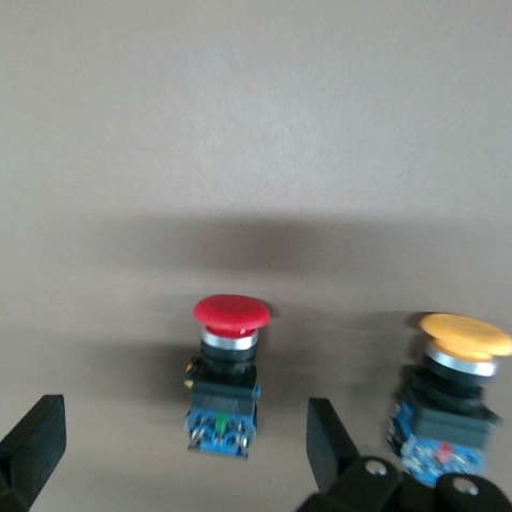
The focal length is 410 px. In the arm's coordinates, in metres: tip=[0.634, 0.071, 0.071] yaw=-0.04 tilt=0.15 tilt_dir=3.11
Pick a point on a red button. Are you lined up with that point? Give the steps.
Red button: pixel (227, 315)
Going straight down, the gripper lands at: (207, 366)
Error right in the picture ≈ 0.010 m
Error up in the picture ≈ 0.027 m
Picture right, in the arm's axes = (cos(yaw), sin(yaw)) = (cos(-0.04), sin(-0.04)) = (0.999, -0.040)
Picture up, in the arm's axes = (-sin(yaw), cos(yaw)) = (0.040, 0.999)
Move = error right * picture right + error up * picture up = 0.010 * (0.999, -0.040) + 0.027 * (0.040, 0.999) = (0.011, 0.027) m
Target = tip + move = (0.634, 0.071) + (0.011, 0.027) = (0.645, 0.098) m
Length of the move = sqrt(0.011^2 + 0.027^2) = 0.029 m
Lined up (within 0.02 m)? 0.029 >= 0.02, so no
